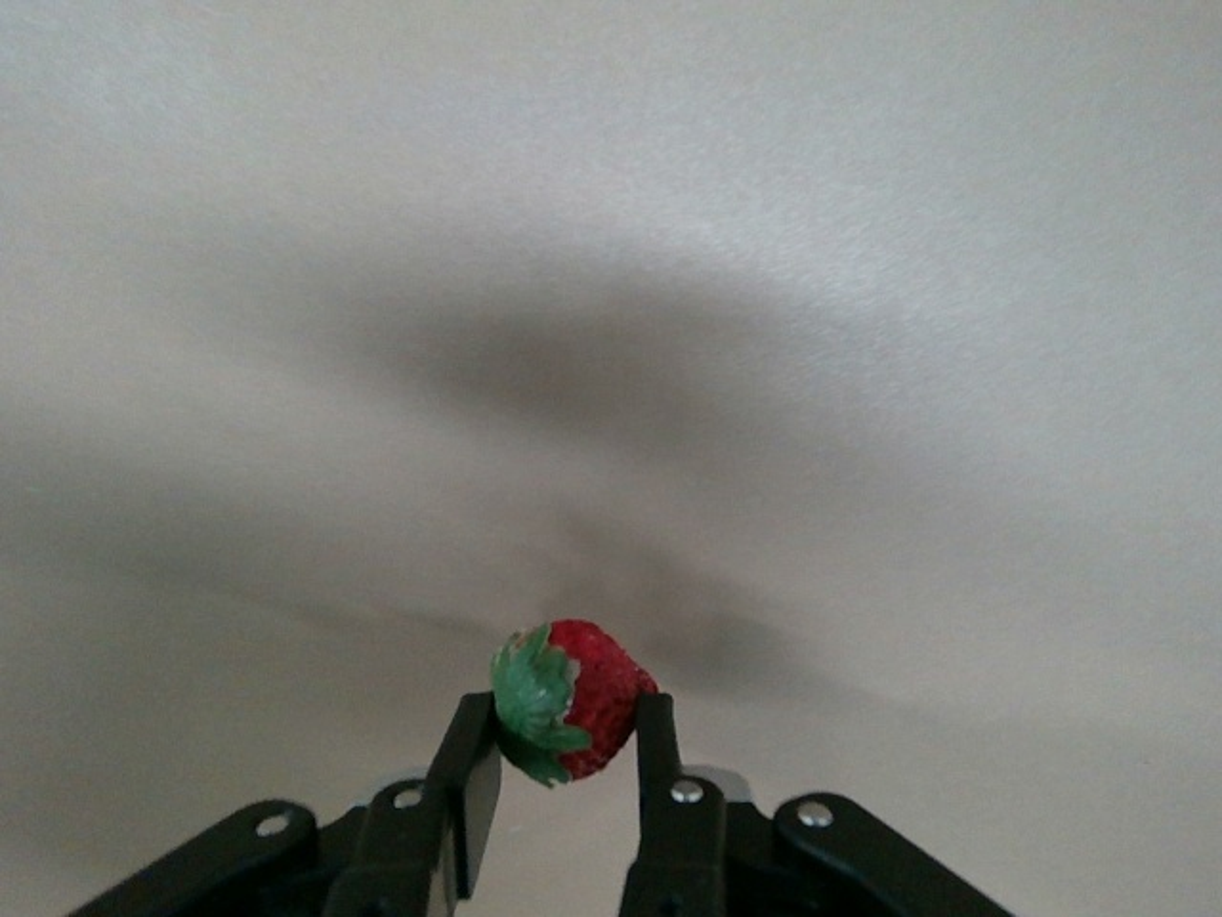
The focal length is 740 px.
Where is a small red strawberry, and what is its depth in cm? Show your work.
Pixel: (566, 682)
Endpoints: (505, 755), (618, 642)
Apparent span = sqrt((618 - 505)**2 + (755 - 642)**2) = 160 px
Actual span ~ 3.2 cm
Distance from the camera = focal length * actual span / apparent span = 740 * 3.2 / 160 = 14.8 cm
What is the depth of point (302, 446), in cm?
19.7
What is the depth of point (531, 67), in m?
0.17
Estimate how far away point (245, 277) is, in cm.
18.8
